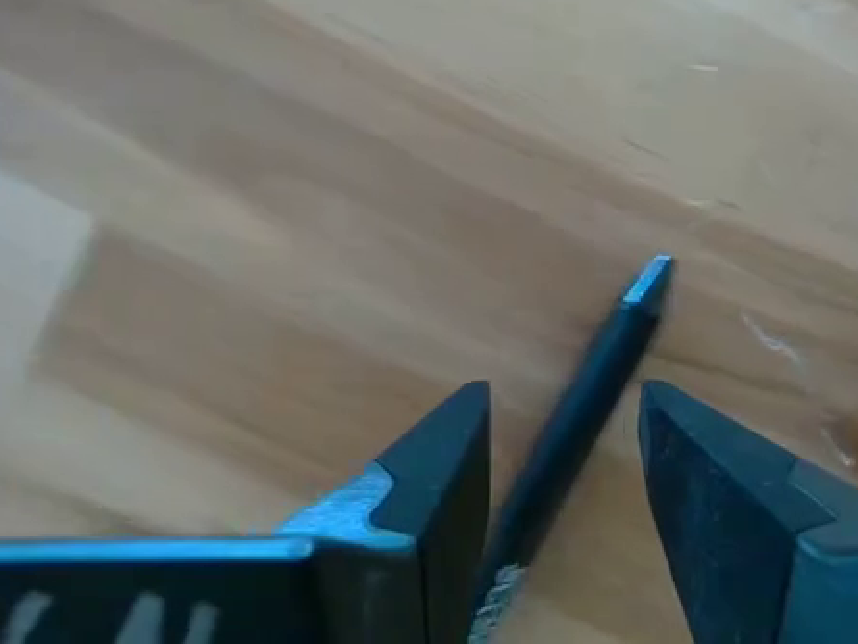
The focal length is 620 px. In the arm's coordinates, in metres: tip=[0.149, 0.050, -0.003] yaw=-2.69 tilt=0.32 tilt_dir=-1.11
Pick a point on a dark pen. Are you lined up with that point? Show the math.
Dark pen: at (597, 379)
Where the gripper would land: (572, 398)
Gap right in the picture ≈ 0.004 m
Gap up in the picture ≈ 0.004 m
Picture right, in the arm's axes = (cos(yaw), sin(yaw)) = (cos(-2.69), sin(-2.69)) = (-0.900, -0.436)
Picture up, in the arm's axes = (-sin(yaw), cos(yaw)) = (0.436, -0.900)
Move = gap right × picture right + gap up × picture up = 0.004 × (-0.900, -0.436) + 0.004 × (0.436, -0.900) = (-0.002, -0.005) m
Goal = tip + move = (0.149, 0.050) + (-0.002, -0.005) = (0.147, 0.045) m
Length of the move = √((-0.002)² + (-0.005)²) = 0.005 m
Lined up (within 0.02 m)? 0.005 < 0.02, so yes
